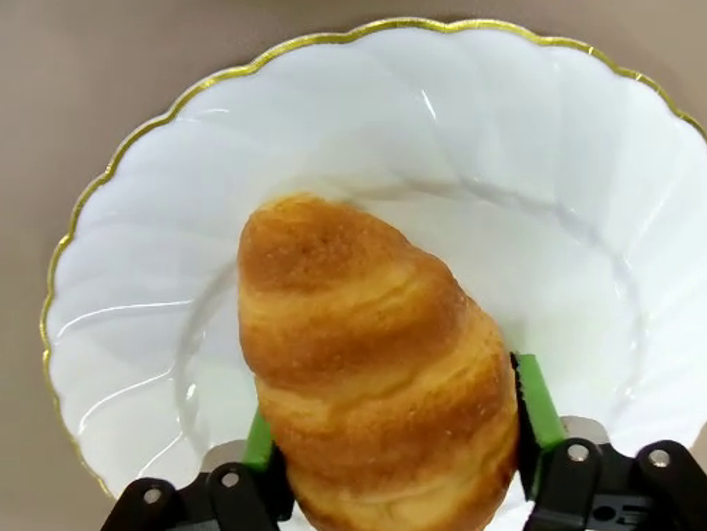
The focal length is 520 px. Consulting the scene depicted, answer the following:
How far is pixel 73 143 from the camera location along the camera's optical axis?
0.112 metres

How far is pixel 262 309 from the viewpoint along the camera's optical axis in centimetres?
9.9

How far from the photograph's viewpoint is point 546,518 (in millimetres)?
81

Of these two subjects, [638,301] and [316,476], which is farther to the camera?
[638,301]

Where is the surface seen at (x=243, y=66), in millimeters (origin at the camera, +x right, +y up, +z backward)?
(-24, 44, -106)

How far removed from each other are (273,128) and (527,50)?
2.11 inches

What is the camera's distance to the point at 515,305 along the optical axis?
0.130 metres

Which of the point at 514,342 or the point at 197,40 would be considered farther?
the point at 514,342

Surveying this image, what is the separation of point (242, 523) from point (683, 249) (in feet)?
0.410

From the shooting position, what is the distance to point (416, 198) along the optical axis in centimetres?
11.3

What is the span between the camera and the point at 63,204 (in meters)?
0.120

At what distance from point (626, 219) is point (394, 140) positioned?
62 millimetres

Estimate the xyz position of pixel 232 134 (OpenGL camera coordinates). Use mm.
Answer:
(-25, 27, -101)

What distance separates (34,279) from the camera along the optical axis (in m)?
0.131

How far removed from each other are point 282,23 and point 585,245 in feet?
0.291

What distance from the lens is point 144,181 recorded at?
10.5cm

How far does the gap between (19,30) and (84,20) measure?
1.9cm

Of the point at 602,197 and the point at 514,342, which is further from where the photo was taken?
the point at 514,342

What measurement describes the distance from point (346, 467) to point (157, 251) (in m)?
0.065

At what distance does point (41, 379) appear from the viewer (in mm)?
150

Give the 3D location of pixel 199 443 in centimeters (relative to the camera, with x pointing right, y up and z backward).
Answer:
(-4.9, -5.6, -15.2)
